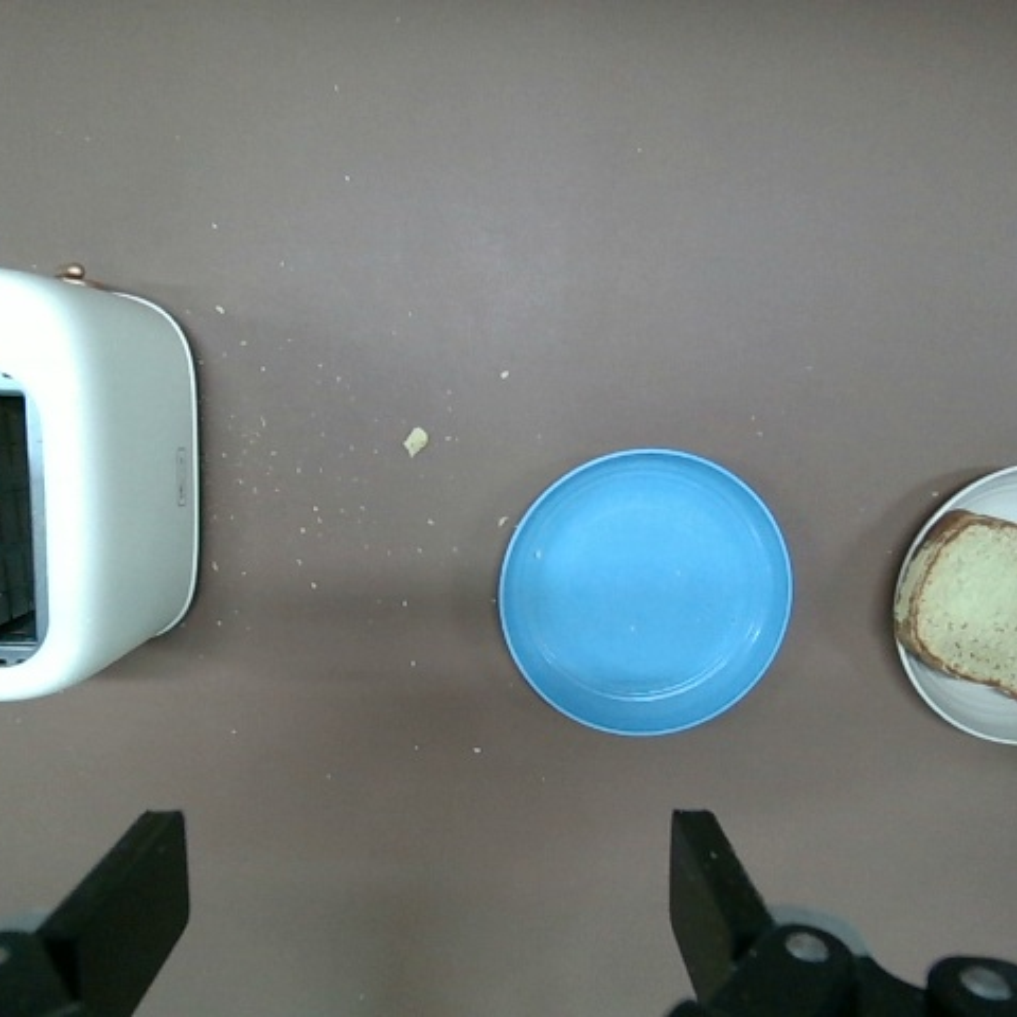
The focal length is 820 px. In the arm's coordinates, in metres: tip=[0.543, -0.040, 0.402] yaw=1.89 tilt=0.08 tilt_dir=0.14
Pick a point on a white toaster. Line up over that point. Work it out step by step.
White toaster: at (109, 488)
Spot straight below the gripper: (476, 511)
Gap right in the image ≈ -0.187 m
Gap up in the image ≈ 0.039 m
Image right, in the arm's axes = (cos(yaw), sin(yaw)) = (cos(1.89), sin(1.89)) = (-0.314, 0.949)
Image up, in the arm's axes = (-sin(yaw), cos(yaw)) = (-0.949, -0.314)
Move = gap right * image right + gap up * image up = -0.187 * (-0.314, 0.949) + 0.039 * (-0.949, -0.314) = (0.022, -0.190) m
Goal = tip + move = (0.543, -0.040) + (0.022, -0.190) = (0.565, -0.230) m
Distance to move = sqrt(0.022^2 + (-0.190)^2) = 0.191 m
Already lined up (within 0.02 m)? 0.191 >= 0.02, so no
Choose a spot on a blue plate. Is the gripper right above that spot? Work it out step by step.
Blue plate: at (647, 590)
Spot straight below the gripper: (476, 511)
Gap right in the image ≈ 0.117 m
Gap up in the image ≈ -0.058 m
Image right, in the arm's axes = (cos(yaw), sin(yaw)) = (cos(1.89), sin(1.89)) = (-0.314, 0.949)
Image up, in the arm's axes = (-sin(yaw), cos(yaw)) = (-0.949, -0.314)
Move = gap right * image right + gap up * image up = 0.117 * (-0.314, 0.949) + (-0.058) * (-0.949, -0.314) = (0.018, 0.129) m
Goal = tip + move = (0.543, -0.040) + (0.018, 0.129) = (0.561, 0.089) m
Distance to move = sqrt(0.018^2 + 0.129^2) = 0.130 m
Lined up (within 0.02 m)? 0.130 >= 0.02, so no
